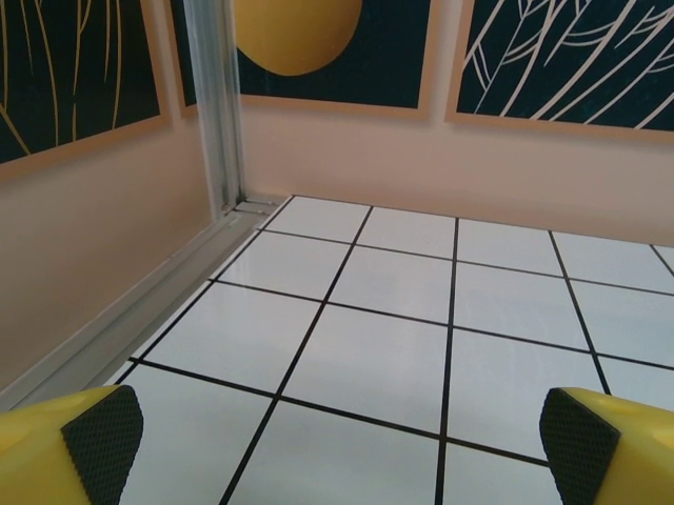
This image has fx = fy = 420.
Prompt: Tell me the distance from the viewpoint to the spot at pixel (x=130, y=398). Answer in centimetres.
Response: The depth is 9.1 centimeters.

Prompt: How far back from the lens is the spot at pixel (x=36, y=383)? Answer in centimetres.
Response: Looks like 25.9 centimeters.

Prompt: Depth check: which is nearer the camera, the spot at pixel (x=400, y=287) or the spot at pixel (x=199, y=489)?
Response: Pretty sure it's the spot at pixel (x=199, y=489).

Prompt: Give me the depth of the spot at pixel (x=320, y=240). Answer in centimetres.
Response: Close to 42.6 centimeters.

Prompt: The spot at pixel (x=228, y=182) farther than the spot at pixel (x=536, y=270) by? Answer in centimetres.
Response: I'd say 15.0 centimeters.

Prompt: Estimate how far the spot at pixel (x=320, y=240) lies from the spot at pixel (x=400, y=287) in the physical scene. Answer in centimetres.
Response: That's roughly 10.7 centimeters.

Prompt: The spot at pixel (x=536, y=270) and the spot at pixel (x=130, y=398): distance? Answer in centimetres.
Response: My estimate is 37.5 centimeters.

